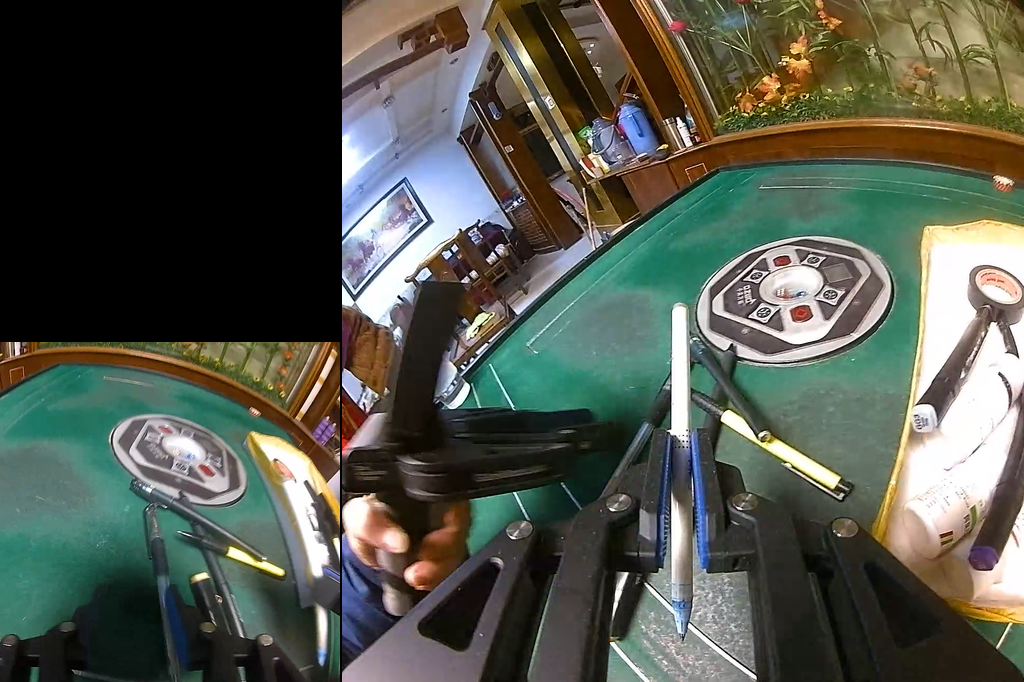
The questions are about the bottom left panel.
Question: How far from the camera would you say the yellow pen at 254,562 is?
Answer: 17.5 cm.

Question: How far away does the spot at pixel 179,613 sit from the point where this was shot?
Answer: 8.7 cm.

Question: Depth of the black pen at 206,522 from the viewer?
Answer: 17.9 cm.

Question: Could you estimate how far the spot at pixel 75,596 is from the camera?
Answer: 11.6 cm.

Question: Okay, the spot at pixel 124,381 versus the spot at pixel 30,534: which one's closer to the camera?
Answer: The spot at pixel 30,534.

